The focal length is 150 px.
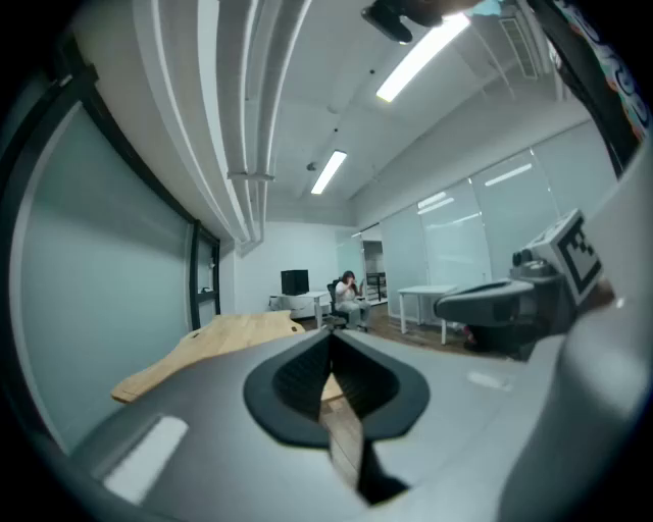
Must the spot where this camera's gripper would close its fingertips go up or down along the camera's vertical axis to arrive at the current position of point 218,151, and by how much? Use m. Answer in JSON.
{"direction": "up", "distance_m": 0.864}

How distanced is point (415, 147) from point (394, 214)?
1.661m

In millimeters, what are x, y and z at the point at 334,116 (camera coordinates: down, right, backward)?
(-2218, 103, -1958)

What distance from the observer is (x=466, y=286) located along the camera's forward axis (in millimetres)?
2010

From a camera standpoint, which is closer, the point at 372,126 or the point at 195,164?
the point at 195,164

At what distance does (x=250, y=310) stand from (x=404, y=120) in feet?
16.350

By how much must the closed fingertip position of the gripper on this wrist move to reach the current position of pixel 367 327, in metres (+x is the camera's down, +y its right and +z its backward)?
(1.456, 0.825, -2.854)

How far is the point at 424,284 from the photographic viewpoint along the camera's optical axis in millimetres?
2783

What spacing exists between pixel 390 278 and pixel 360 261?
1.285 m

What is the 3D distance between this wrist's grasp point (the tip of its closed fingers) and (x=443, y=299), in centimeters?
12.0

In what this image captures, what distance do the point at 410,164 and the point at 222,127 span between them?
141.90 inches

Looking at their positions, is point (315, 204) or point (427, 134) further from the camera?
point (315, 204)

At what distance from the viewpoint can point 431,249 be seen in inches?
105.94

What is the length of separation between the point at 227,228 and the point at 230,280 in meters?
0.940

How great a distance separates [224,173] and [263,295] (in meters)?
2.893

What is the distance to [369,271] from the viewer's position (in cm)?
484.4

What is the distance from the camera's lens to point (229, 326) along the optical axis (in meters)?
1.018

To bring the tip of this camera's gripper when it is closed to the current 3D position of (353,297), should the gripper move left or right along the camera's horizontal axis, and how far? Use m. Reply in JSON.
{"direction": "right", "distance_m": 0.456}

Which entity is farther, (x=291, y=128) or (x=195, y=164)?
(x=291, y=128)

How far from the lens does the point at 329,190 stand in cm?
432.6

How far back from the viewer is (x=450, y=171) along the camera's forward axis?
215.1 cm

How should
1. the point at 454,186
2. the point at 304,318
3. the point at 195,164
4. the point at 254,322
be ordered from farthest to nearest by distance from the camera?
1. the point at 304,318
2. the point at 454,186
3. the point at 254,322
4. the point at 195,164

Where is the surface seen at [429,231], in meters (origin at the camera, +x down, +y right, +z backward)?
(-0.468, 2.020, -2.726)

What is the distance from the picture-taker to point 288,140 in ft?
7.618

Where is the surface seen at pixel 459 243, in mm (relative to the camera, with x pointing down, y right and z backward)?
(-209, 2260, -2157)

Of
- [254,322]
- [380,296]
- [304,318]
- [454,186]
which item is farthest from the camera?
[380,296]

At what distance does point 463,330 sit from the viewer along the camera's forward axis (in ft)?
6.210
